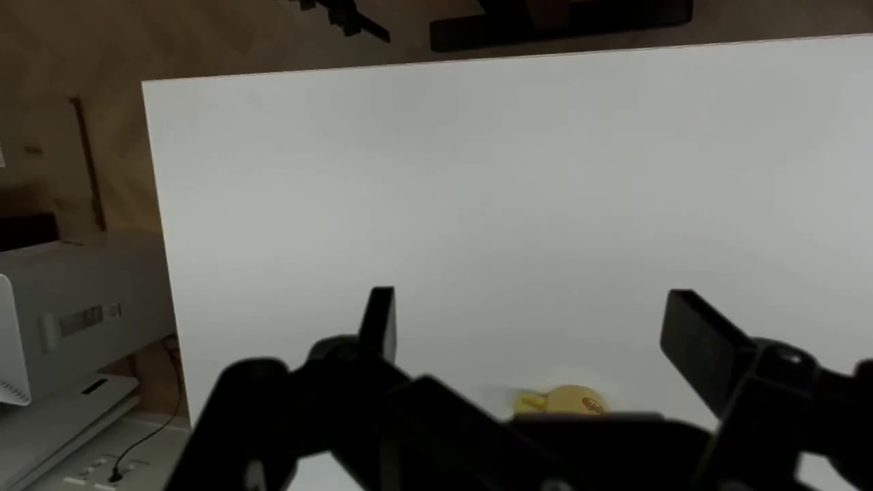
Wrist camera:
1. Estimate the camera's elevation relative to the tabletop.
0.590 metres.
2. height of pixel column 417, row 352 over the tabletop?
0.000 metres.
